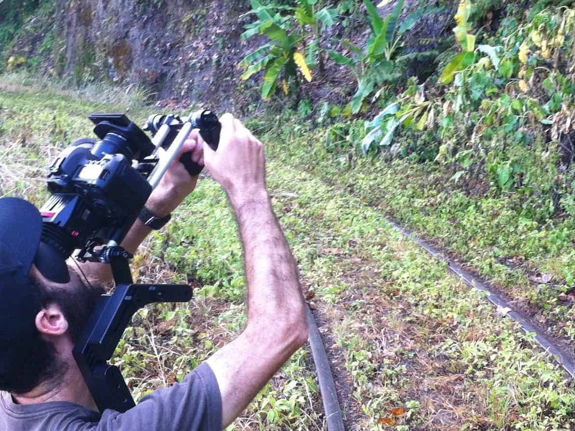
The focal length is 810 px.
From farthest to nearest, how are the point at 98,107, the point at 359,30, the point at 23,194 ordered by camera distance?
the point at 98,107 → the point at 359,30 → the point at 23,194

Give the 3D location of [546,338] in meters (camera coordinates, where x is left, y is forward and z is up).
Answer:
(-1.73, 5.27, -0.82)

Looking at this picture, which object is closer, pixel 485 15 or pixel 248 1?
pixel 485 15

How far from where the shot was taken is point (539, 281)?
20.7 ft

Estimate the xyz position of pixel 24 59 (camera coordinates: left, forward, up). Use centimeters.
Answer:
(734, 2344, 437)

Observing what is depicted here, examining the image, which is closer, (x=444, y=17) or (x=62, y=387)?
(x=62, y=387)

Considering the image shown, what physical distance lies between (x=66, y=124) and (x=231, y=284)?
6081 mm

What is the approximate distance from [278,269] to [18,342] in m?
0.58

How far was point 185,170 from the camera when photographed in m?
2.37

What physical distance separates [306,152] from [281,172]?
51.0 inches

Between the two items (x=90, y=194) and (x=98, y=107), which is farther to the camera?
(x=98, y=107)

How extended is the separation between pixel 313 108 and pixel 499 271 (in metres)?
7.30

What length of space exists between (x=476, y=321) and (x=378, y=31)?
602 cm

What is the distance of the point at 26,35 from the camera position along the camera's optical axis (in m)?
24.2

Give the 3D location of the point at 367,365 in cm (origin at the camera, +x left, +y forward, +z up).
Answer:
(-52, 511, -96)

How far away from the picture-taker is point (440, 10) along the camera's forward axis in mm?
11294

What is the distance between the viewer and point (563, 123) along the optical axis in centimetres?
766

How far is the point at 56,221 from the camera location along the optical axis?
75.8 inches

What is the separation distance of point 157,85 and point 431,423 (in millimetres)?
14665

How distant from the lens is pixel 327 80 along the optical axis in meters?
13.3

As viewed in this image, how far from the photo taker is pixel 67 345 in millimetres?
1916

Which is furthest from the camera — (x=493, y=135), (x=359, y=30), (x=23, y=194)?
(x=359, y=30)

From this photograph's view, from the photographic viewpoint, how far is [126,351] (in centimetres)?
525
